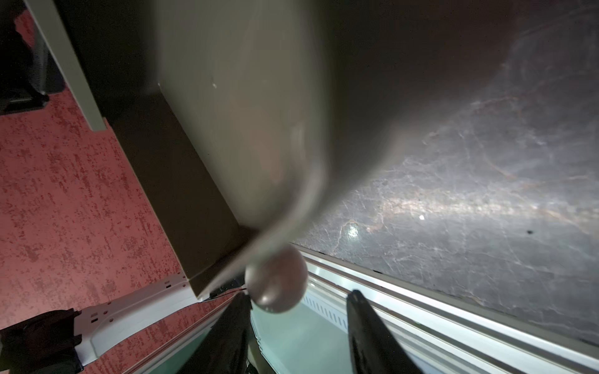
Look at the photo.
distance from the surface at (182, 146) to the surface at (177, 136): 11mm
the surface at (182, 146) camera range: 203mm
3D distance between the surface at (222, 299) and the surface at (472, 232): 841mm
the surface at (384, 228)–the surface at (202, 211) distance: 199mm
the surface at (202, 211) distance to camera: 187mm
closer to camera (the surface at (222, 299) vs the surface at (73, 175)): the surface at (73, 175)
